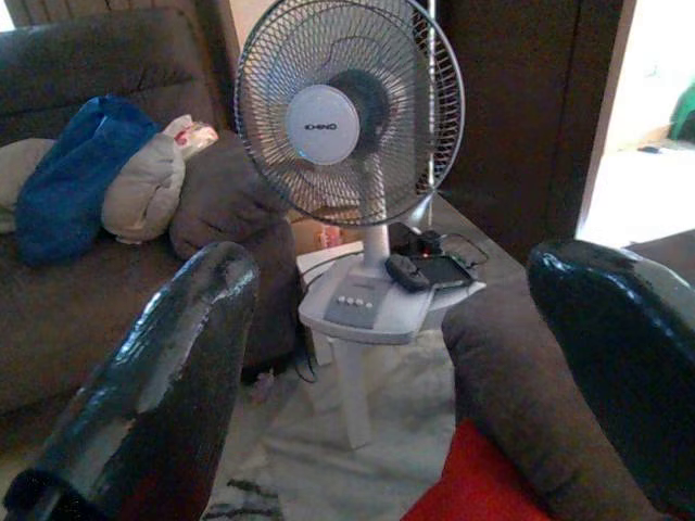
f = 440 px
is the surface at [67, 161] closer than 600 millimeters to the camera
1: No
2: Yes
1
What's the spatial distance between the surface at [138, 153] and the white fan at [348, 118]?
1: 332 millimeters
2: 607 millimeters
3: 181 millimeters
4: 1111 millimeters
2
Give me the range from the camera to the surface at [138, 153].
1: 961 millimeters
2: 269 millimeters
3: 508 millimeters
4: 1816 millimeters
1
Need depth of the surface at [422, 379] from the camera.
1: 1125 millimeters
2: 7594 millimeters
3: 2126 millimeters
4: 4018 millimeters
1
